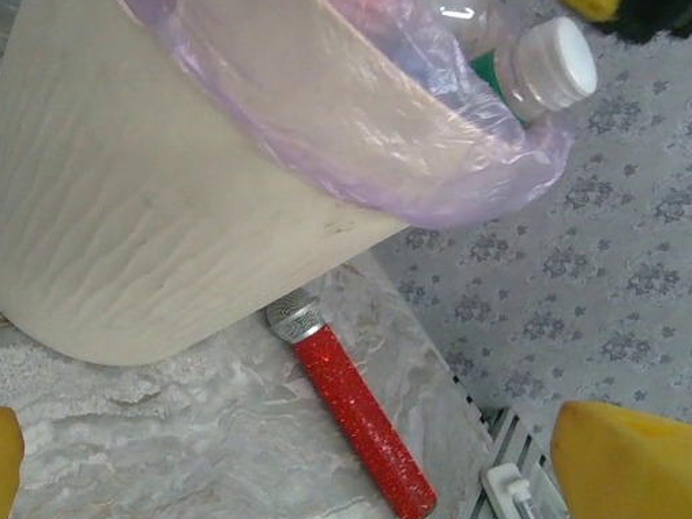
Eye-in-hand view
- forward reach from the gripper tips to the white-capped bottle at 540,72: 18.2 cm.
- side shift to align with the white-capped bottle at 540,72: Right 11.7 cm.
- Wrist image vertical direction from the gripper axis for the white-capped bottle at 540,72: Up.
